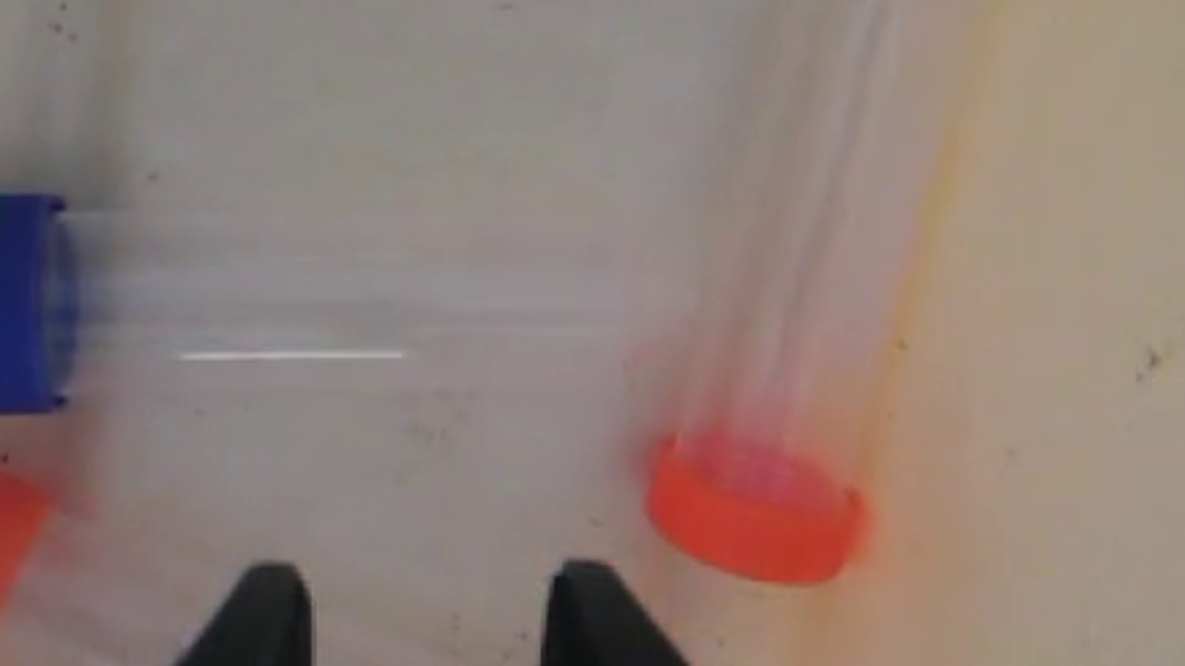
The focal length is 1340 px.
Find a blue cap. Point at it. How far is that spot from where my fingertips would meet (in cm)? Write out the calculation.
Where the fingertips would meet: at (435, 662), depth ~ 12.0 cm
Blue cap: at (12, 301), depth ~ 19.7 cm
Forward = object depth - fingertip depth = 19.7 - 12.0 = 7.7 cm
Right of the fingertips ~ -6.2 cm
Down from the fingertips ~ -3.2 cm
Total distance = sqrt(forward**2 + right**2 + down**2) = sqrt(7.7**2 + (-6.2)**2 + (-3.2)**2) = 10.4 cm
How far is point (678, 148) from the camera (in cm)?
21.9
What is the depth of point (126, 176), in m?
0.217
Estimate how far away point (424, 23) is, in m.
0.212
